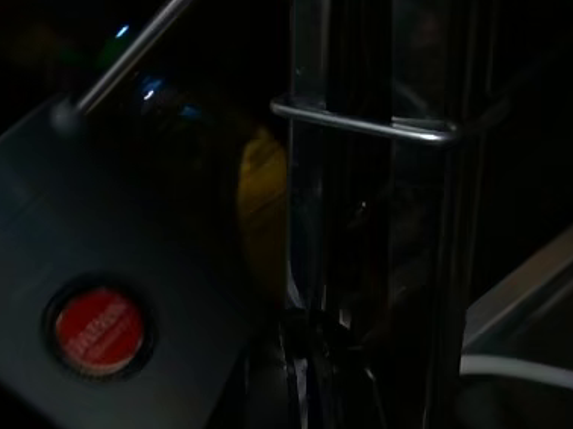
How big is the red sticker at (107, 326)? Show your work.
Physical span ≈ 4.2 cm
Edge pixels: (61, 358), (139, 306)
Span in pixels = sqrt((139 - 61)^2 + (358 - 306)^2) = 94 px
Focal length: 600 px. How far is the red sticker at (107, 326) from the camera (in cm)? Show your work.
Distance = focal length * physical span / span in pixels = 600 * 4.2 / 94 = 26.8 cm
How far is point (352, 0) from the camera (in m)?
0.08
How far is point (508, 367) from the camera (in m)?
0.37
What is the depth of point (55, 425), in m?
0.30
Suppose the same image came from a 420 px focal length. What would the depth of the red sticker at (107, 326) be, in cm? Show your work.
Distance = focal length * physical span / span in pixels = 420 * 4.2 / 94 = 18.8 cm
